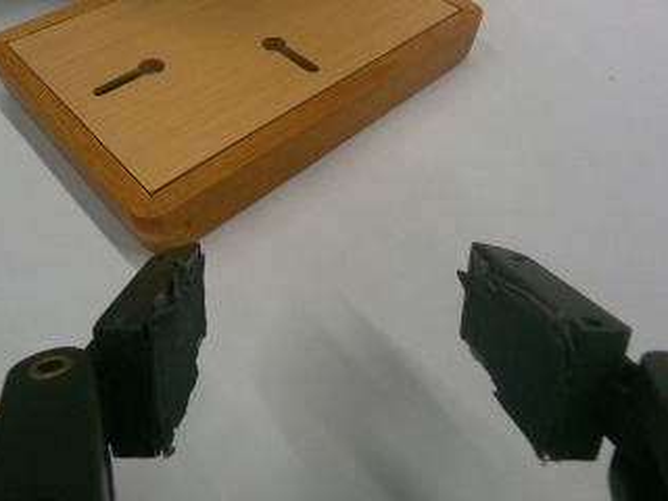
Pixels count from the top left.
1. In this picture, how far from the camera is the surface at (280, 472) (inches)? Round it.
4
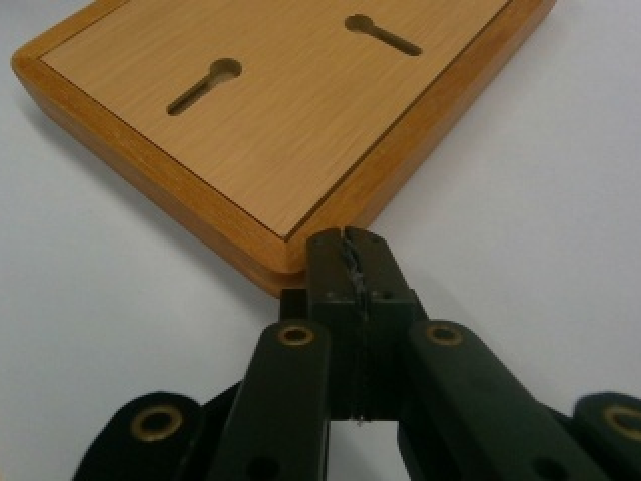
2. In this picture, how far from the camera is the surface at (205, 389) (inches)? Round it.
4
